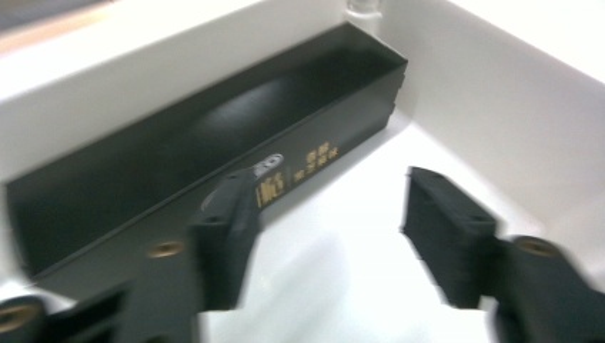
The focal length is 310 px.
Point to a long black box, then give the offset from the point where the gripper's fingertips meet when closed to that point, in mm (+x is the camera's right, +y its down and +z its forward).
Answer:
[206, 153], offset (-50, -15, 15)

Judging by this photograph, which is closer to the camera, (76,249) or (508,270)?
(508,270)

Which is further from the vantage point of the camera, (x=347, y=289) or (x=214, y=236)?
(x=347, y=289)

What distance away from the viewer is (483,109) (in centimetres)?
16.3

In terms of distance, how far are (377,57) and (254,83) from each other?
6.6cm

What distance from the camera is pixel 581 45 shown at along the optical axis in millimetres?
265

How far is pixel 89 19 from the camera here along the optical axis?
272mm

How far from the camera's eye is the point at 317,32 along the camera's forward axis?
0.185m

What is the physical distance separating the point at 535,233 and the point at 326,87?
138 mm

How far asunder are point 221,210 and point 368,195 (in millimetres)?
120

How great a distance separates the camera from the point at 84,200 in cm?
11.6

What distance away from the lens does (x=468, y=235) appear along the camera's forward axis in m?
0.069

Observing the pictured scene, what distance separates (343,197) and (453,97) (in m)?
0.083

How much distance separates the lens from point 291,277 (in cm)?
15.6

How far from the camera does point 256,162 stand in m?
0.136

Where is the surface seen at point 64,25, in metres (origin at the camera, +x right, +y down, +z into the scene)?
(-0.207, -0.128, 0.268)

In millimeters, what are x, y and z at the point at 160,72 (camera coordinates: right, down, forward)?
(-65, -46, 142)

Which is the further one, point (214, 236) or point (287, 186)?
point (287, 186)
